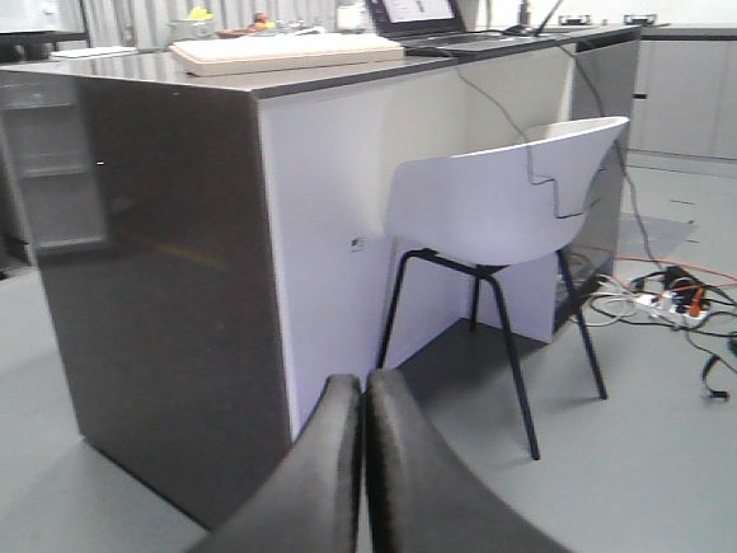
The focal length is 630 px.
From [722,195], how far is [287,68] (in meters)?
3.113

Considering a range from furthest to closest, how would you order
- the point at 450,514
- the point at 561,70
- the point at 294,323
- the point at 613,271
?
the point at 613,271
the point at 561,70
the point at 294,323
the point at 450,514

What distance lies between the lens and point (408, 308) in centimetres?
185.2

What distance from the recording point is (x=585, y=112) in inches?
71.71

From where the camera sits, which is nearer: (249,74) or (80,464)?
(249,74)

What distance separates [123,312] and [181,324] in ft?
0.609

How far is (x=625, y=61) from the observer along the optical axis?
2.012 m

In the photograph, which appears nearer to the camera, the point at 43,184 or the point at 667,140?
the point at 43,184

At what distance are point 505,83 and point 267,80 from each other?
1.060 meters

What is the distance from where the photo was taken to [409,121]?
161.3 centimetres

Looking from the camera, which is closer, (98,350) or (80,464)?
(98,350)

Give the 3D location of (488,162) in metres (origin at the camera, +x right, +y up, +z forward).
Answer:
(0.244, 0.232, 1.269)

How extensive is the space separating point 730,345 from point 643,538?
916 mm

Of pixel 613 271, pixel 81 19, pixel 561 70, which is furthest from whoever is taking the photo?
pixel 81 19

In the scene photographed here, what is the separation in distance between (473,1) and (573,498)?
4.139 ft

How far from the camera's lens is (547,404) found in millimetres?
1729

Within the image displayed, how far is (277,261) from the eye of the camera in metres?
0.937

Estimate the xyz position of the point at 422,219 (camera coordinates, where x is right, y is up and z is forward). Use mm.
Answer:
(129, 136, 1490)

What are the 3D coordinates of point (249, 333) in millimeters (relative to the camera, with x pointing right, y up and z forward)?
(-193, -93, 1020)

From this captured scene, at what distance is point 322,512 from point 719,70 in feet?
13.667

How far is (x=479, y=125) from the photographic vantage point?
1.869 metres

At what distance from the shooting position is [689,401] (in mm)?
1723

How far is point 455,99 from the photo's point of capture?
1.769m
